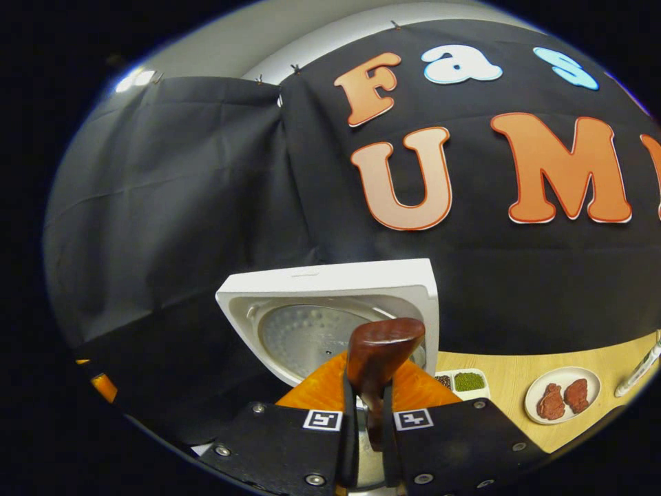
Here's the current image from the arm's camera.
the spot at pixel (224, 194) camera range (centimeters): 76.0
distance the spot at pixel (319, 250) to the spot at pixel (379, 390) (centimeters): 94.1
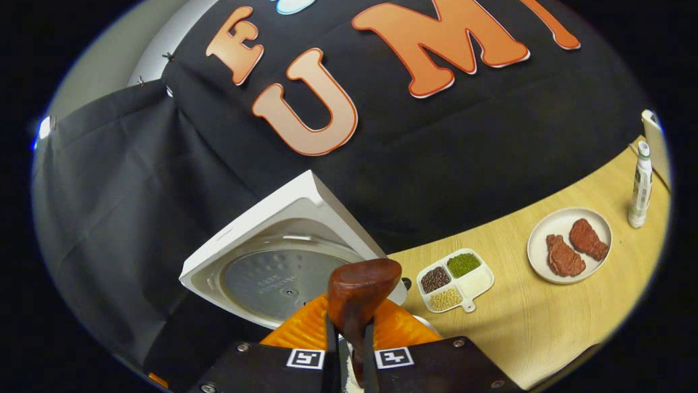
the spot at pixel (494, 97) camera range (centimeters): 39.0
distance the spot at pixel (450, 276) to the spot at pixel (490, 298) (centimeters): 12.6
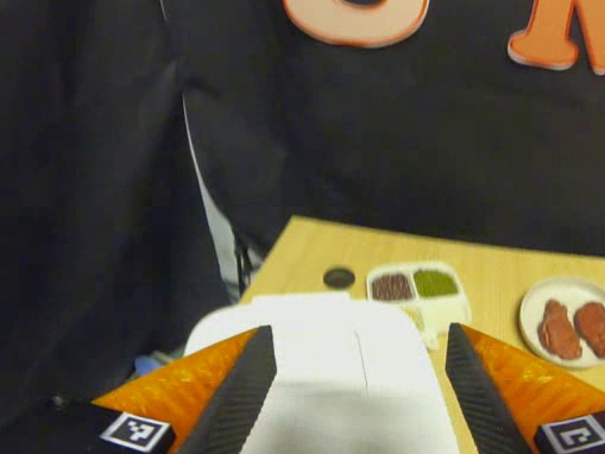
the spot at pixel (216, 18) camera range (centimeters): 69.7
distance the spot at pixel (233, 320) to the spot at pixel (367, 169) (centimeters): 46.4
